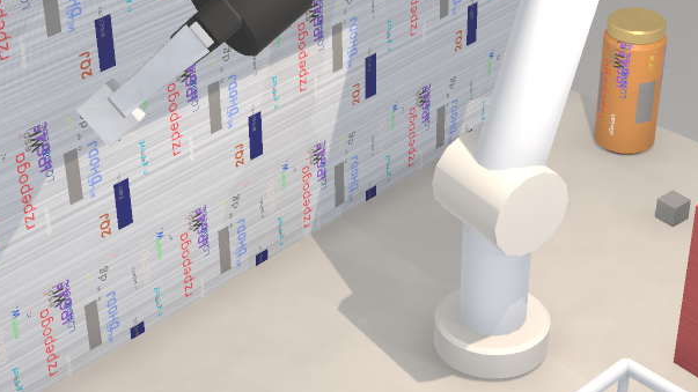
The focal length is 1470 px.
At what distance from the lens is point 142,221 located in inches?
51.46

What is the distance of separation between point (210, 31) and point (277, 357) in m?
0.452

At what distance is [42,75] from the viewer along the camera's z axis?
1159 mm

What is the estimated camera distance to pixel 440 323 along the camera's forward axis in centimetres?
131.8

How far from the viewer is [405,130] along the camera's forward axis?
1.548 m

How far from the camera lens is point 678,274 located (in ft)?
4.700

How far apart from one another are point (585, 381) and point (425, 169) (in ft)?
1.224

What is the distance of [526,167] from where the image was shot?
47.74 inches

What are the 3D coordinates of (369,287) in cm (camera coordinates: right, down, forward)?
(2.0, 8.8, 142.0)

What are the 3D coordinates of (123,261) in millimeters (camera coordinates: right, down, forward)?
(-200, 59, 1309)

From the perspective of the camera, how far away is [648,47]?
1540mm

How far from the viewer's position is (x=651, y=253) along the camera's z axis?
1462mm
